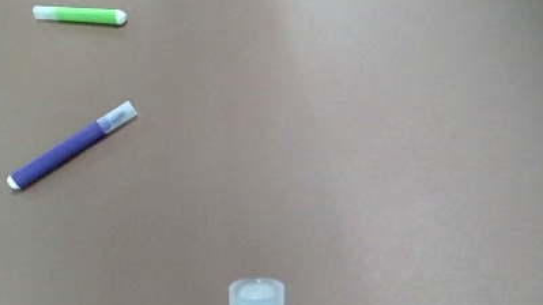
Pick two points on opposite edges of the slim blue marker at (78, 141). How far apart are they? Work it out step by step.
Physical span ≈ 13.1 cm
Endpoints: (10, 186), (132, 107)
Span in pixels = √((132 - 10)² + (186 - 107)²) = 145 px
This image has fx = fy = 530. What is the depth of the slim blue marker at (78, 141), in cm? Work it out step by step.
Distance from the camera = focal length · physical span / span in pixels = 530 · 13.1 / 145 = 47.9 cm
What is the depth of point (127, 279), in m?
0.403
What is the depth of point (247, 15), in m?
0.545
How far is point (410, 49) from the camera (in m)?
0.469
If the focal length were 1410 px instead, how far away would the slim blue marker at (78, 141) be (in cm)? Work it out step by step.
Distance from the camera = focal length · physical span / span in pixels = 1410 · 13.1 / 145 = 127.4 cm
